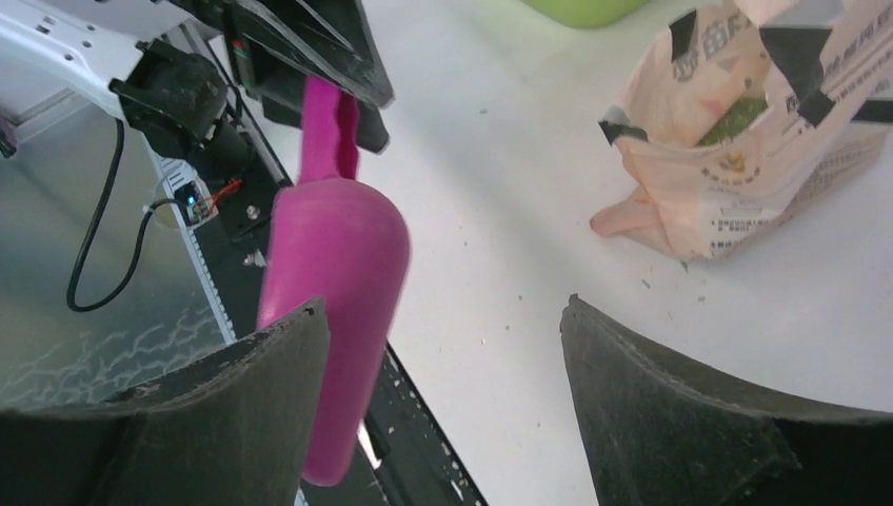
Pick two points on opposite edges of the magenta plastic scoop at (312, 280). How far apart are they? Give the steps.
Real size: about 5.0 cm
Edge pixels: (264, 274), (399, 292)
Apparent size = sqrt((399 - 264)^2 + (292 - 274)^2) = 136 px
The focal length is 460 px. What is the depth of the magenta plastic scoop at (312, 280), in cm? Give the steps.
Depth = focal length * real size / apparent size = 460 * 5.0 / 136 = 16.9 cm
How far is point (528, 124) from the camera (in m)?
0.490
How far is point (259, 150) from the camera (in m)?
0.533
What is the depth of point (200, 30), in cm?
65.7
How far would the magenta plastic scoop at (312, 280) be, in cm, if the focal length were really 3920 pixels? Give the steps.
Depth = focal length * real size / apparent size = 3920 * 5.0 / 136 = 144.1 cm
